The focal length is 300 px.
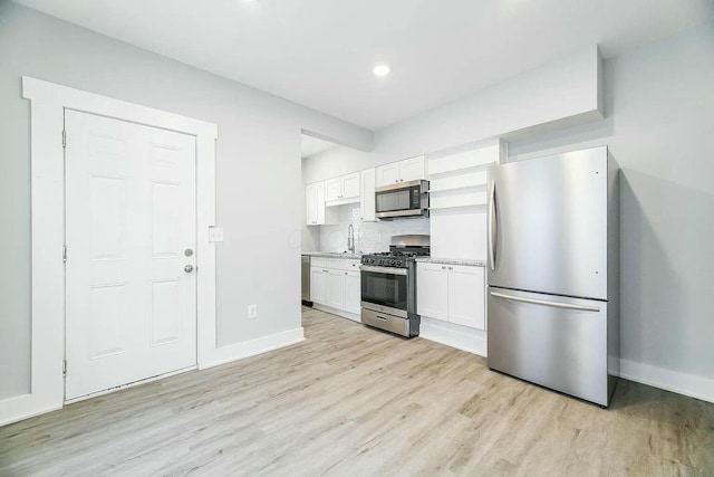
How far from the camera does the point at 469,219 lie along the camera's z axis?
3324mm

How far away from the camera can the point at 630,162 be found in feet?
8.29

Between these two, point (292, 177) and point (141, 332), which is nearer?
point (141, 332)

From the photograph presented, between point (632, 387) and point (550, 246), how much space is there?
133 centimetres

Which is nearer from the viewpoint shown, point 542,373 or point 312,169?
point 542,373

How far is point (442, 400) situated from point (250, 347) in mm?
1895

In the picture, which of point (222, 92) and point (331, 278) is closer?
point (222, 92)

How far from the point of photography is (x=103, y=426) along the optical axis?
6.15 feet

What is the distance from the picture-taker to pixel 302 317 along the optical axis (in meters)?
4.38

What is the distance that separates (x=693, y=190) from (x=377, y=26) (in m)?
2.70

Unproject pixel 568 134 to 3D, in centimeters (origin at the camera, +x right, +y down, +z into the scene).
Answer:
(203, -99, 285)

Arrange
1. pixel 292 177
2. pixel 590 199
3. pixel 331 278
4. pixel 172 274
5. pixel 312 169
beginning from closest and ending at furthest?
pixel 590 199
pixel 172 274
pixel 292 177
pixel 331 278
pixel 312 169

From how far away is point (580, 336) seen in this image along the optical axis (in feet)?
7.10

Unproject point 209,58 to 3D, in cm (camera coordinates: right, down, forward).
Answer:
(-128, -155, 257)

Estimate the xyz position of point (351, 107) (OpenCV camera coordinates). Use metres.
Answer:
(-0.06, -1.55, 3.54)

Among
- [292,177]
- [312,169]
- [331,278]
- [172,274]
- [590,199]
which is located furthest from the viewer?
[312,169]

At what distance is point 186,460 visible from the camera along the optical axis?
1580 millimetres

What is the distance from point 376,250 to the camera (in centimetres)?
480

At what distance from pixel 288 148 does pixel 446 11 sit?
1.98 meters

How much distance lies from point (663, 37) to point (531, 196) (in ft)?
5.26

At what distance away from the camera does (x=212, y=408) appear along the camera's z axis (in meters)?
2.07

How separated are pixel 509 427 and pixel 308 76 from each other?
3.23 metres

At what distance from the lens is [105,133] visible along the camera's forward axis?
7.47 feet
